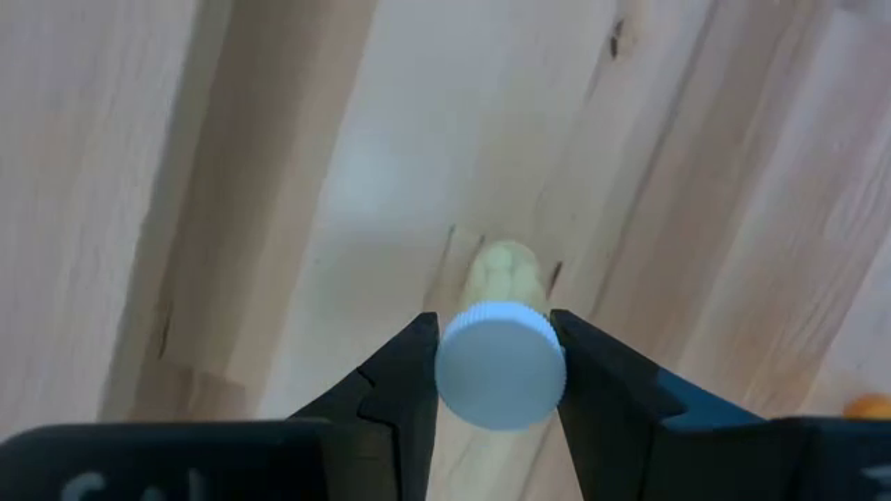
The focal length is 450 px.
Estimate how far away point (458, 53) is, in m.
0.139
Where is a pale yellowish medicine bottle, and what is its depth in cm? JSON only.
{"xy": [500, 280], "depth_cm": 14.5}
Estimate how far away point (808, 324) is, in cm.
14.4
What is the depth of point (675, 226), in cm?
14.2
